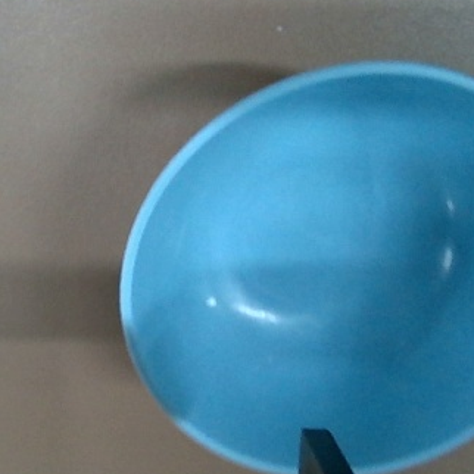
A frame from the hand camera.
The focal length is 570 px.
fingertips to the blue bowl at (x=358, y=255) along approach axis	6 centimeters
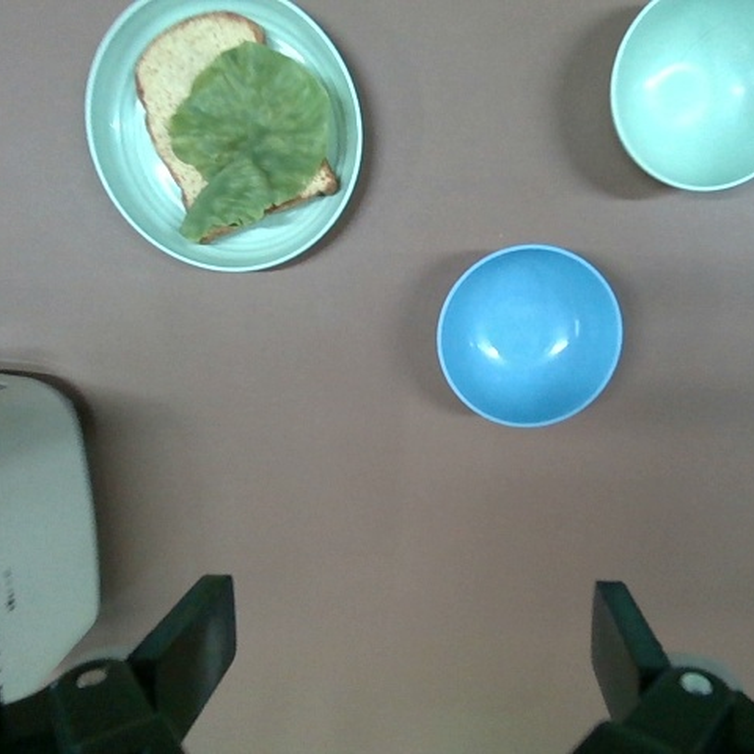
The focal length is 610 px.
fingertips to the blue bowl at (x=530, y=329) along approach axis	34 centimeters
